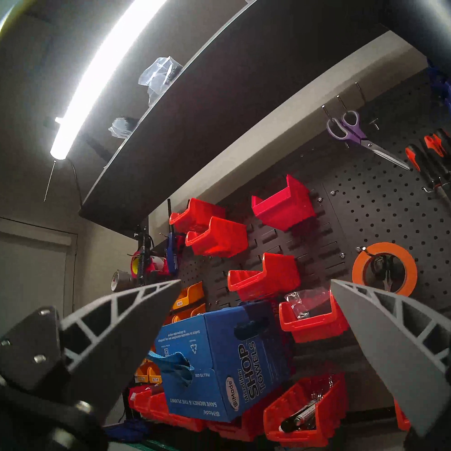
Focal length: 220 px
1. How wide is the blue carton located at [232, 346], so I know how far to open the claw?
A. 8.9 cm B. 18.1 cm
B
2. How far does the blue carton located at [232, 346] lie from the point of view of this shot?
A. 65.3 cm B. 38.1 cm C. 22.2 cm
B
